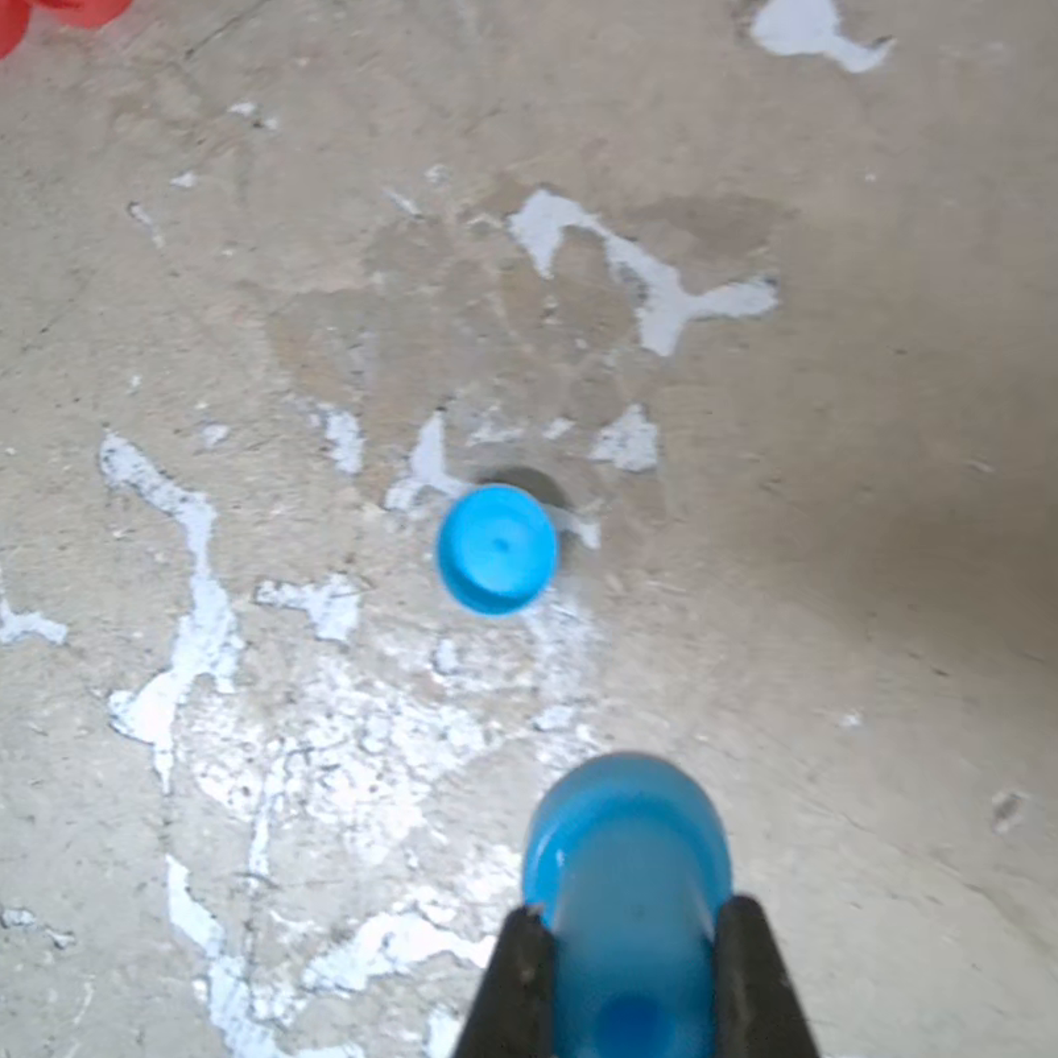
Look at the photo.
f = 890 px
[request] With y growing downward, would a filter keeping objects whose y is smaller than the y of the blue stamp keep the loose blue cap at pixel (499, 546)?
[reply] yes
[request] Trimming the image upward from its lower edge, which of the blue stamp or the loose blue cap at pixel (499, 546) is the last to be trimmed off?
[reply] the loose blue cap
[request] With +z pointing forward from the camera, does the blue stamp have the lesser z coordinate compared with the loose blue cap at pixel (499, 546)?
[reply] yes
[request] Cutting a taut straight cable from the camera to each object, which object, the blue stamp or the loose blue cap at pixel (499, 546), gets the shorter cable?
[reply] the blue stamp
